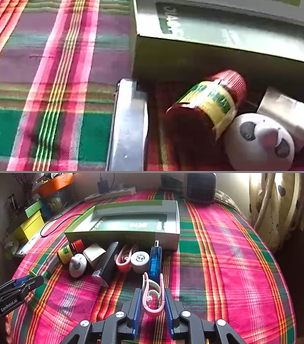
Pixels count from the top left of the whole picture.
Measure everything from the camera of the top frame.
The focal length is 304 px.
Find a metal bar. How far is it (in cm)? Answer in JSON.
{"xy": [129, 132], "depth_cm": 17.0}
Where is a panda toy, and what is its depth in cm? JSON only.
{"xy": [262, 147], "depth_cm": 16.1}
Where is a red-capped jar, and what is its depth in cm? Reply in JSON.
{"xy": [207, 103], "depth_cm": 15.7}
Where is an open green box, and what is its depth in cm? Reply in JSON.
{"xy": [235, 34], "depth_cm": 27.0}
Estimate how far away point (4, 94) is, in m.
0.19
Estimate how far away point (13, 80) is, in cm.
20.3
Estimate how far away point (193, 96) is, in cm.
16.2
